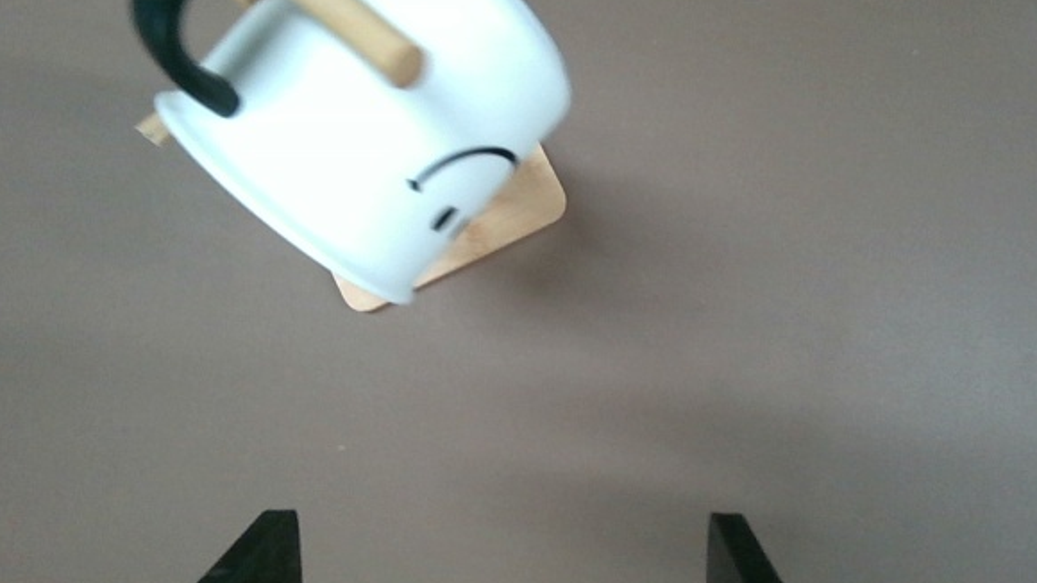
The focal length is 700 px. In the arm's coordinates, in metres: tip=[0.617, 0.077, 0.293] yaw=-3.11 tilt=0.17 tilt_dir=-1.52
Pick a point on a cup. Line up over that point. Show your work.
Cup: pixel (369, 172)
Going straight down, the gripper lands at: (535, 419)
Offset right in the picture ~ -0.034 m
Offset up in the picture ~ 0.095 m
Picture right, in the arm's axes = (cos(yaw), sin(yaw)) = (cos(-3.11), sin(-3.11)) = (-1.000, -0.032)
Picture up, in the arm's axes = (-sin(yaw), cos(yaw)) = (0.032, -1.000)
Move = offset right * picture right + offset up * picture up = -0.034 * (-1.000, -0.032) + 0.095 * (0.032, -1.000) = (0.037, -0.094) m
Goal = tip + move = (0.617, 0.077) + (0.037, -0.094) = (0.654, -0.017) m
Distance to move = sqrt(0.037**2 + (-0.094)**2) = 0.101 m
Lined up before moving (within 0.02 m)? 0.101 >= 0.02, so no
